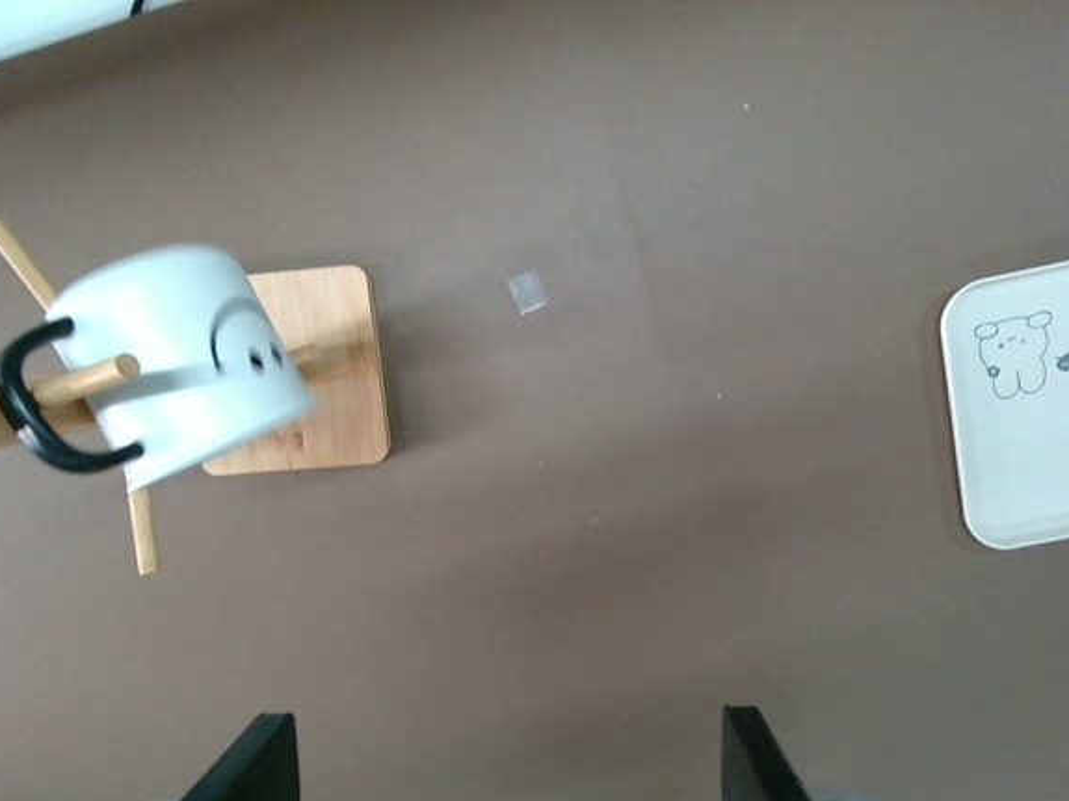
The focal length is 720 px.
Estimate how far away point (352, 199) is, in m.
0.566
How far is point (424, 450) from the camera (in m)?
0.598
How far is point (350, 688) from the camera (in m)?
0.637
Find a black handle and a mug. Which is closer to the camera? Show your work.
Black handle: pixel (19, 407), depth ≈ 28.0 cm
Mug: pixel (216, 385), depth ≈ 31.9 cm
Compare the depths: 28.0 < 31.9
Answer: black handle
